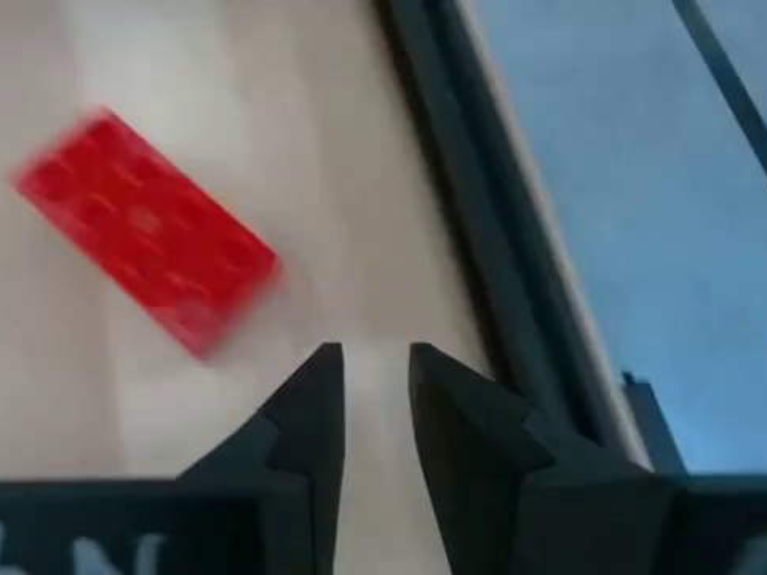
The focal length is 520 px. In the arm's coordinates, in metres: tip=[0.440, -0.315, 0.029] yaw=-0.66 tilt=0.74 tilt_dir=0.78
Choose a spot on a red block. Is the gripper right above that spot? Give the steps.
Red block: pixel (186, 257)
Going straight down, the gripper lands at: (348, 401)
Offset right in the picture ≈ -0.045 m
Offset up in the picture ≈ 0.031 m
Picture right, in the arm's axes = (cos(yaw), sin(yaw)) = (cos(-0.66), sin(-0.66)) = (0.790, -0.613)
Picture up, in the arm's axes = (-sin(yaw), cos(yaw)) = (0.613, 0.790)
Move = offset right · picture right + offset up · picture up = -0.045 · (0.790, -0.613) + 0.031 · (0.613, 0.790) = (-0.017, 0.052) m
Goal = tip + move = (0.440, -0.315) + (-0.017, 0.052) = (0.423, -0.263) m
Length of the move = √((-0.017)² + 0.052²) = 0.055 m
Lined up (within 0.02 m)? 0.055 ≥ 0.02, so no
